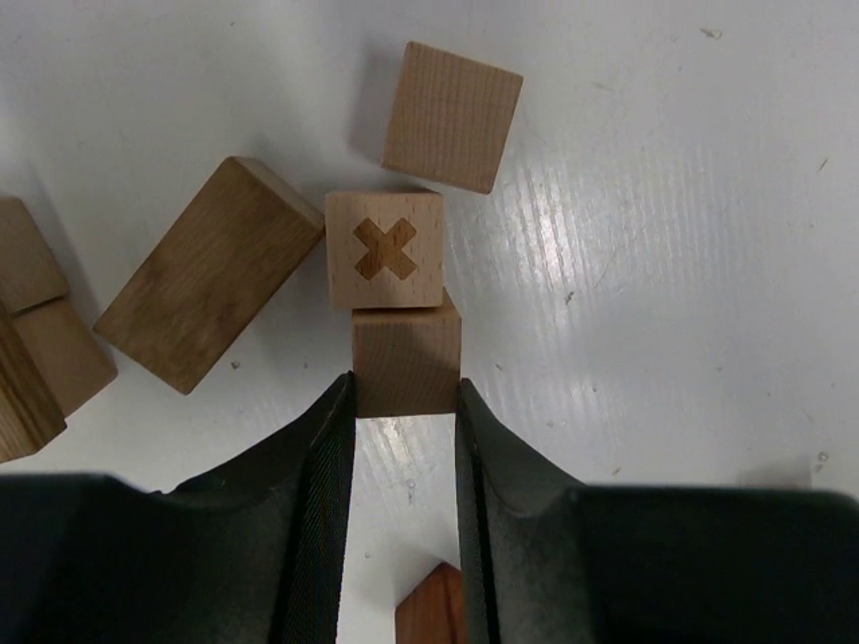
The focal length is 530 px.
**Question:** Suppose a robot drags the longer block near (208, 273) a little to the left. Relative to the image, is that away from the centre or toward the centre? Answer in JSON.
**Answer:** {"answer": "away from the centre"}

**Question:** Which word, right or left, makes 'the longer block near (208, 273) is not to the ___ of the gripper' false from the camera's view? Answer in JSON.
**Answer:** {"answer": "left"}

